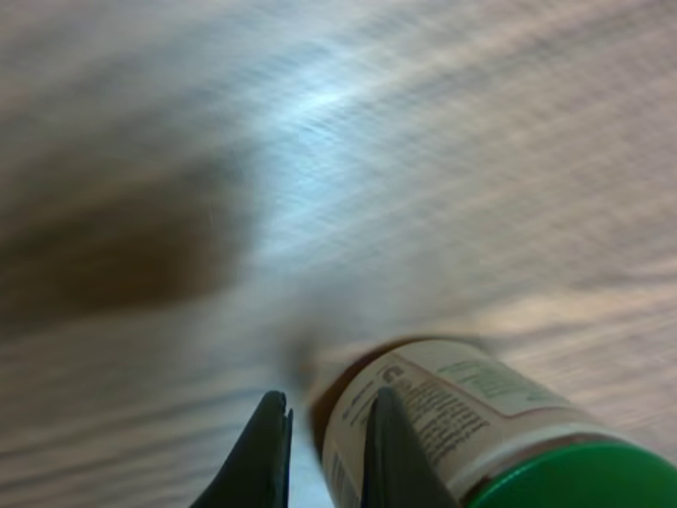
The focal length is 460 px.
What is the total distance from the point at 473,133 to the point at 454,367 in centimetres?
6.9

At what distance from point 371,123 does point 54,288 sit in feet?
0.322

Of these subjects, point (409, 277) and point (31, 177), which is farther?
point (409, 277)

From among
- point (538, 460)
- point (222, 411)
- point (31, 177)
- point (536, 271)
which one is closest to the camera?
point (538, 460)

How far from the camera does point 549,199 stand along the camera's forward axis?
0.151 metres

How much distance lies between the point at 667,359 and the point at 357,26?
15.8cm

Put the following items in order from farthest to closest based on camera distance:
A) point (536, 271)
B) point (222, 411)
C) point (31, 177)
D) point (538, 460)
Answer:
point (536, 271) > point (222, 411) > point (31, 177) > point (538, 460)

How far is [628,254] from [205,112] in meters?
0.145

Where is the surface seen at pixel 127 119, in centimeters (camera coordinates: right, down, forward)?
(-5.5, -3.5, 11.5)

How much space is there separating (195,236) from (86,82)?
0.048m

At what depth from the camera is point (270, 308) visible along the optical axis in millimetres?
132

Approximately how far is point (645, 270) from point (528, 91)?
2.98 inches

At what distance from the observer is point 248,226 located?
12.7cm

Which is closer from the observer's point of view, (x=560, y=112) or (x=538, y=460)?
(x=538, y=460)

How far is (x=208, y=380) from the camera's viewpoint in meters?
0.130

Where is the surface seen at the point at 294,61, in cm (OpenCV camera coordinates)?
(-1.2, -5.3, 12.5)

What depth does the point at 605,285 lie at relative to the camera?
162 mm

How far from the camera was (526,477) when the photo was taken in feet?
0.284

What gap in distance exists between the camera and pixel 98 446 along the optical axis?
0.406 feet

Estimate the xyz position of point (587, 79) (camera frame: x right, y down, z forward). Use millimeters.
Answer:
(78, -55, 149)

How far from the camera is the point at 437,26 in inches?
5.28

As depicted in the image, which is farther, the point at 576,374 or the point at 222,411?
the point at 576,374

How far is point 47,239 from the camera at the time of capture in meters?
0.113
